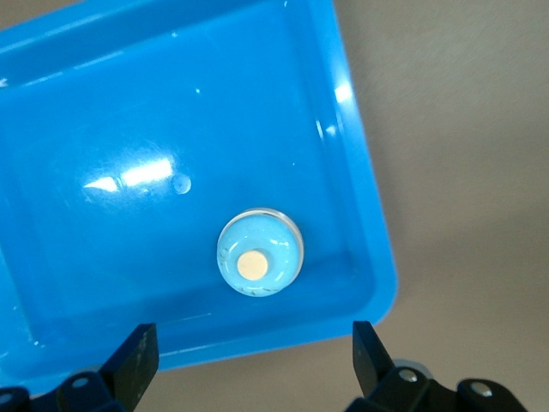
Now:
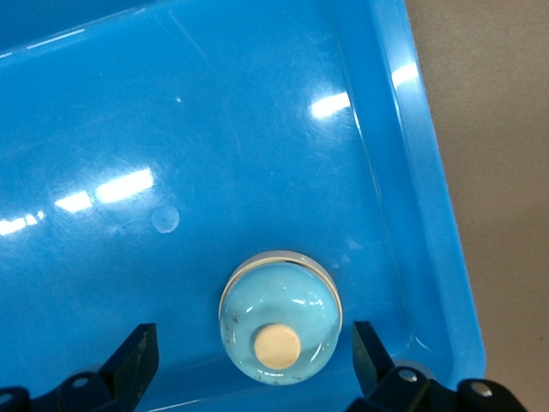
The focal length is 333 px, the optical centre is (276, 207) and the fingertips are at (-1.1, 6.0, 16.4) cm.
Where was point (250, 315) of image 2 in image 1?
[235, 247]
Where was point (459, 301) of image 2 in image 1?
[379, 242]
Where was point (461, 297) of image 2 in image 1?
[381, 240]
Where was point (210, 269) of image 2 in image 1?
[212, 220]
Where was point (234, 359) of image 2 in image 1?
[225, 275]
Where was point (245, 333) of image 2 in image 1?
[232, 257]
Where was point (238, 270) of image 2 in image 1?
[231, 220]
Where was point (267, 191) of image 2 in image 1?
[254, 164]
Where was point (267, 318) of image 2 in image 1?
[246, 248]
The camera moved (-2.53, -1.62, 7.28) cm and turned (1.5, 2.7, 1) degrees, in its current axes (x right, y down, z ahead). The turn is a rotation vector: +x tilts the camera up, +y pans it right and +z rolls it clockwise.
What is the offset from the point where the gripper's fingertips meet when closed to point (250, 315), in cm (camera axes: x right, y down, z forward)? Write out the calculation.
Same point in image 1: (235, 247)
Lens distortion: small
Corrected for the turn = (235, 247) rotated by (-1.5, -2.7, -1) degrees = (220, 257)
Disparity in y = 257 - 315 = -58 px
Pixels from centre = 257 - 207 = 50 px
Depth = (focal length · move down - pixels from centre · move ahead) / disparity = (333 · (-1.62) - 50 · 7.28) / (-58) = (-539.46 - 364) / (-58) = -903.46 / (-58) = 15.6 cm
Right of the camera = (x - centre x) · depth / focal length = (250 - 276) · 15.6 / 333 = -1.2 cm
Down from the camera = (y - centre y) · depth / focal length = (315 - 207) · 15.6 / 333 = 5.1 cm
From the fingertips = (right, down, depth) - fingertips = (-1.2, 5.1, 15.6) - (-1.1, 6.0, 16.4) = (-0.1, -0.9, -0.8) cm
Between the fingers? yes
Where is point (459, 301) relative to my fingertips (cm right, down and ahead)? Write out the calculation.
Same point in image 1: (379, 242)
Lens distortion: small
Corrected for the turn = (379, 242) rotated by (-1.5, -2.7, -1) degrees = (363, 249)
Disparity in x = 363 - 459 = -96 px
Pixels from centre = 363 - 276 = 87 px
Depth = (focal length · move right - pixels from centre · move ahead) / disparity = (333 · (-2.53) - 87 · 7.28) / (-96) = (-842.49 - 633.36) / (-96) = -1475.85 / (-96) = 15.4 cm
Right of the camera = (x - centre x) · depth / focal length = (459 - 276) · 15.4 / 333 = 8.5 cm
Down from the camera = (y - centre y) · depth / focal length = (301 - 207) · 15.4 / 333 = 4.3 cm
From the fingertips = (right, down, depth) - fingertips = (8.5, 4.3, 15.4) - (-1.1, 6.0, 16.4) = (9.6, -1.7, -1.0) cm
Between the fingers? no
